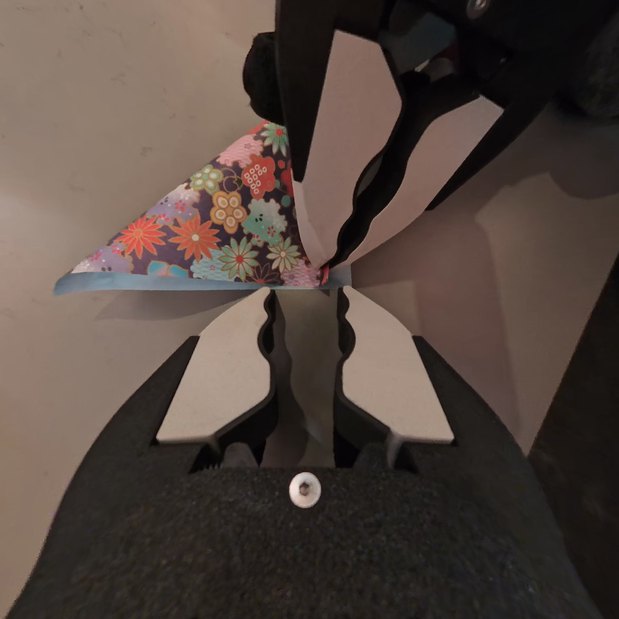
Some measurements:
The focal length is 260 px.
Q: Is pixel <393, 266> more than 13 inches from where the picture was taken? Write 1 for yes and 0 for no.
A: 0
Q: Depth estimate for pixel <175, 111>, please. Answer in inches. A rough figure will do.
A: 6 inches
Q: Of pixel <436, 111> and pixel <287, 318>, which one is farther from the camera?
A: Pixel <287, 318>
